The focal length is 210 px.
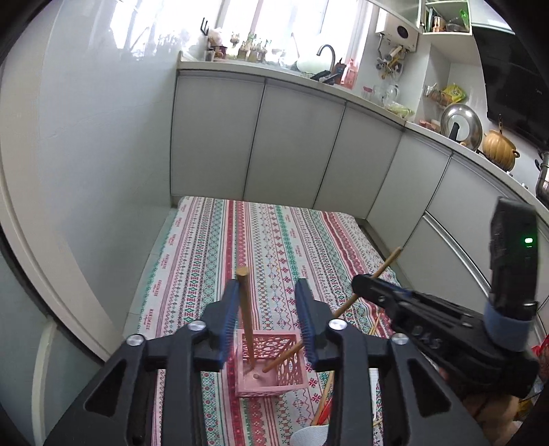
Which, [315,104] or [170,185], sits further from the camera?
[170,185]

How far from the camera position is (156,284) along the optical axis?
359mm

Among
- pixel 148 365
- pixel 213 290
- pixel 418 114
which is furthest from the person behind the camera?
pixel 418 114

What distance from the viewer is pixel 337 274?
0.494 m

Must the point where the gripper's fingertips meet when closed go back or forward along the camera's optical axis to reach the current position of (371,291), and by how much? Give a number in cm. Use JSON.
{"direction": "forward", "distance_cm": 2.1}

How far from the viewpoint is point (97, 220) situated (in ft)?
1.298

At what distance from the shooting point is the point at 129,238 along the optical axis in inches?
23.66

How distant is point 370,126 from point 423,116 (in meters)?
0.704

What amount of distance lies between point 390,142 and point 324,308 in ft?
4.084

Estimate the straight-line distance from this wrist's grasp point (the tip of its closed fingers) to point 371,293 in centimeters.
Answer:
8.8

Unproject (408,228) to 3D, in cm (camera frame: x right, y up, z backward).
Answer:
(73.4, 1.8, -93.0)

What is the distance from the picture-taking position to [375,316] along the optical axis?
0.400 meters

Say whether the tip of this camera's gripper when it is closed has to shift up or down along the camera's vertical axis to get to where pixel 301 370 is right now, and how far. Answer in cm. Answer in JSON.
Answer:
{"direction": "down", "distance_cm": 12.3}

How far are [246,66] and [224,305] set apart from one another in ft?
3.153

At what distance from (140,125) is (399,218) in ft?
4.148

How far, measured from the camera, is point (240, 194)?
1.106 m

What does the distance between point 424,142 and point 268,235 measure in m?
0.959

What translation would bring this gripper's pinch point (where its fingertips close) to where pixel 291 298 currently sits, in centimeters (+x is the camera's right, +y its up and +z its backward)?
(4.6, -10.1, -28.1)

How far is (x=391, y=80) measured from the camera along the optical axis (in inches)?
45.76

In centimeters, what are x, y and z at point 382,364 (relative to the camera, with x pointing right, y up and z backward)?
(4.8, -5.6, -6.6)

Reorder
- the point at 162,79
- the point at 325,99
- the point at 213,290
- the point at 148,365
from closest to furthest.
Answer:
the point at 148,365 < the point at 213,290 < the point at 162,79 < the point at 325,99

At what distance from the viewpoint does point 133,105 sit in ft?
1.441

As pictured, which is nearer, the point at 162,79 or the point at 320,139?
the point at 162,79

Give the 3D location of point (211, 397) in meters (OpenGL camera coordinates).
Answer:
(-0.082, -0.237, -0.226)

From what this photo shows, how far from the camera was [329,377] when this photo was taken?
0.279m

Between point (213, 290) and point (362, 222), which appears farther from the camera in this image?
point (362, 222)

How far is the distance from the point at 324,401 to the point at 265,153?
98.8 centimetres
